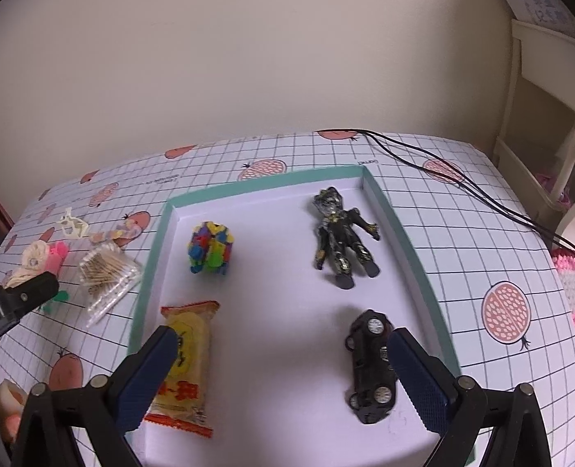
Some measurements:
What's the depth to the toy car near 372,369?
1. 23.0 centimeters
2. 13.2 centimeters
2
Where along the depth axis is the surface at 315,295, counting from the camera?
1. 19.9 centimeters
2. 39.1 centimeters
1
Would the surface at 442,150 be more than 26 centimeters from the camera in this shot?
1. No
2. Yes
2
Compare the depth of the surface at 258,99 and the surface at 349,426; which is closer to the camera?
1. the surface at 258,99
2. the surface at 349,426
2
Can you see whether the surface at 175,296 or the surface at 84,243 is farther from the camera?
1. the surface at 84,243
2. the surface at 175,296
1
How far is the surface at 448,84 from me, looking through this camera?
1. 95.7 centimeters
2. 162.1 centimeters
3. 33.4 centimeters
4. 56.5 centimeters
3
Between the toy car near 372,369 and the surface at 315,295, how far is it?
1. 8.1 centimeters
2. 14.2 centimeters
1
